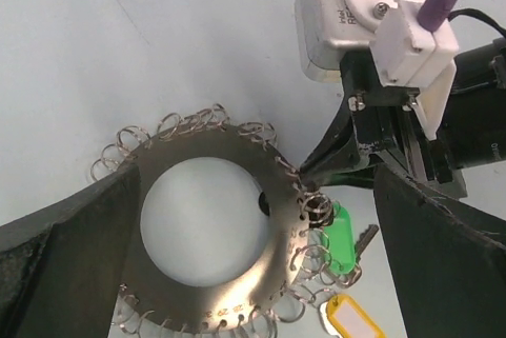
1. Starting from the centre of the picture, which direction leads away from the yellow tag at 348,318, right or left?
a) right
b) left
b) left
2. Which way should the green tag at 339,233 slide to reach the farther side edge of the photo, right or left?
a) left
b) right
a) left
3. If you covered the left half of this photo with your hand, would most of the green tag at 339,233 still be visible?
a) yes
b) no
a) yes
